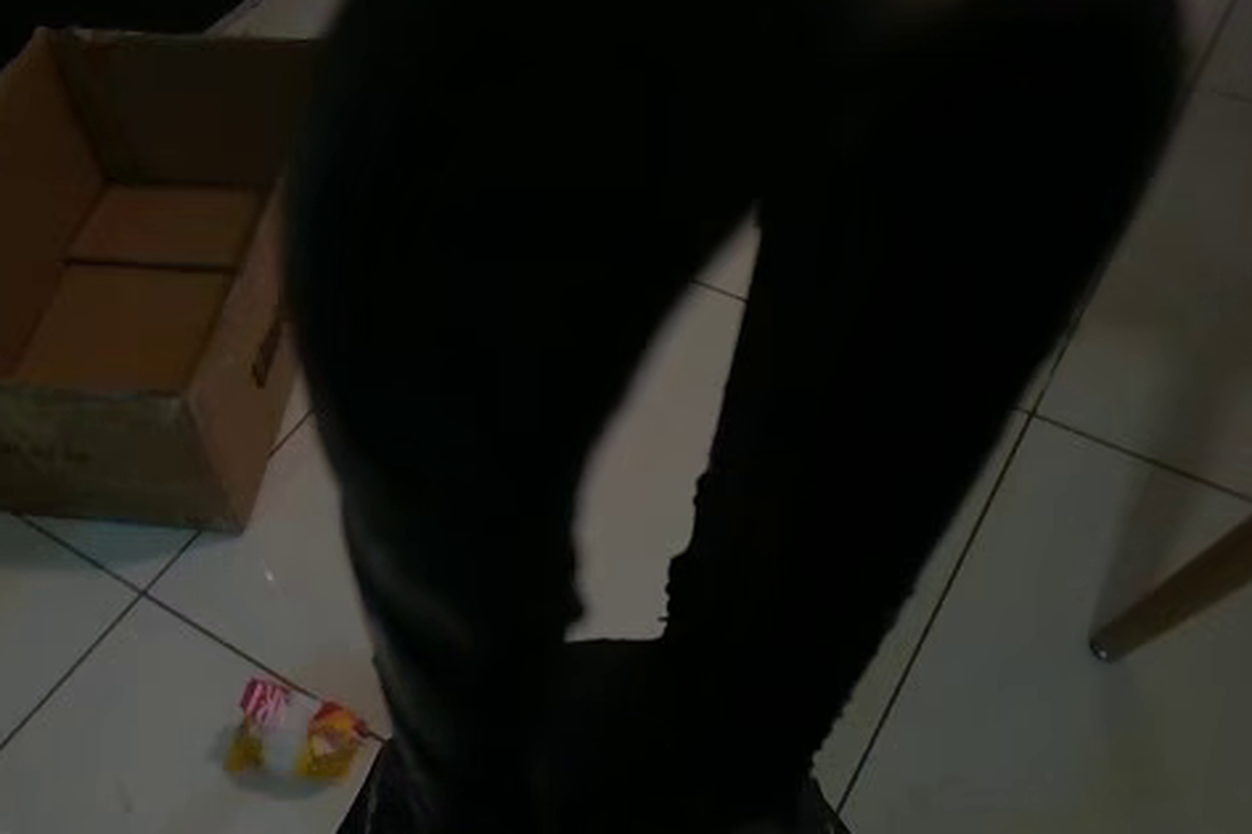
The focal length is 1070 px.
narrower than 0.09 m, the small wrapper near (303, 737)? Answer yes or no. yes
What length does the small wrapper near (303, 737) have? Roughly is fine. It's 0.09 m long.
